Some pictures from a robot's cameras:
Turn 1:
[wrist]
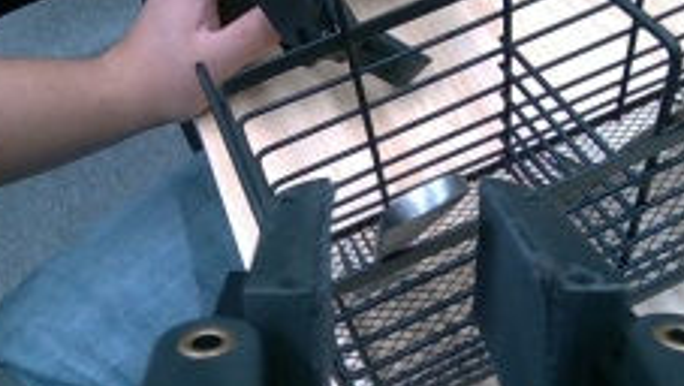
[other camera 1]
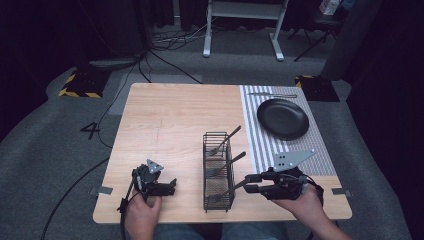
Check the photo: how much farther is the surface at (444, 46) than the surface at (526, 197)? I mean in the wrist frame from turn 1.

28 centimetres

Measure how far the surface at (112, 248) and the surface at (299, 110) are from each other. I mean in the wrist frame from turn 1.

16 centimetres

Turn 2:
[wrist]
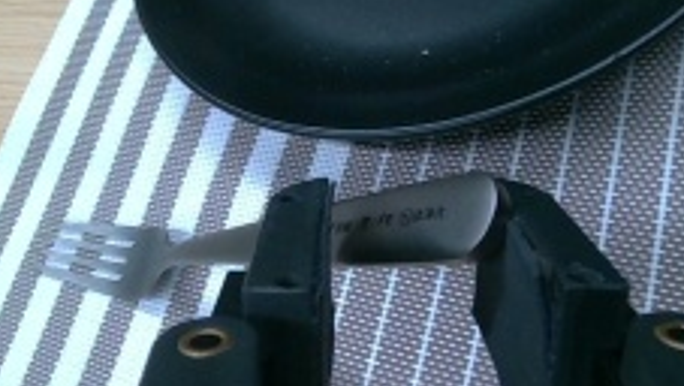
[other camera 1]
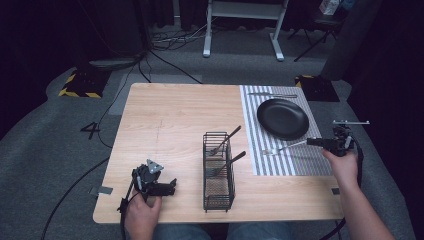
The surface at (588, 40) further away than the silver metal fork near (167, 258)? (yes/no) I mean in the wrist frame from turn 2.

no

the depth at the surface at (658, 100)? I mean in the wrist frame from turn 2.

17 centimetres

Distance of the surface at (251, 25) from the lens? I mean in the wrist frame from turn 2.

22 centimetres

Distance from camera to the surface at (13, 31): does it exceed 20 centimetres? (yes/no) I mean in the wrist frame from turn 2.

yes

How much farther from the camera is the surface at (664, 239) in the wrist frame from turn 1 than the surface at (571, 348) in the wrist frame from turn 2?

20 centimetres

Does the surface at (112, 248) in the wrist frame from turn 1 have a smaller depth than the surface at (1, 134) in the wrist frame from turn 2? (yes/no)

no

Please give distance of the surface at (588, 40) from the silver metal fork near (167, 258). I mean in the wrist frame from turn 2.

13 centimetres

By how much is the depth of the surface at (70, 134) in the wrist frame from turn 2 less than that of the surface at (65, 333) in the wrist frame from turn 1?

14 centimetres

